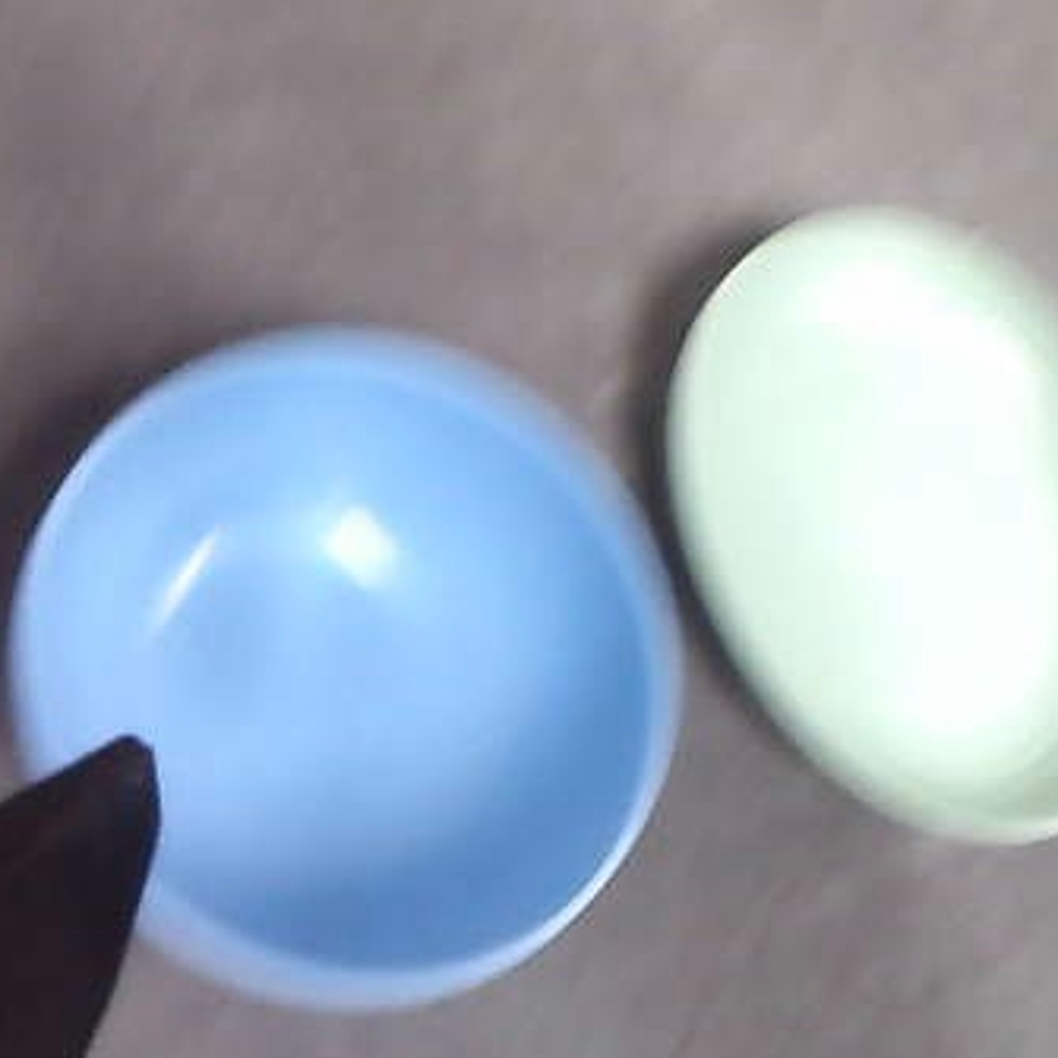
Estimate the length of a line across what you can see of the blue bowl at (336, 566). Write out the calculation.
Physical size ≈ 13.9 cm
Opposite edges: (154, 386), (547, 939)
Size in pixels = √((547 − 154)² + (939 − 386)²) = 678 px
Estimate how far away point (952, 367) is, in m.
0.500
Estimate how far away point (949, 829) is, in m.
0.404
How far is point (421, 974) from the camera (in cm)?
28.2
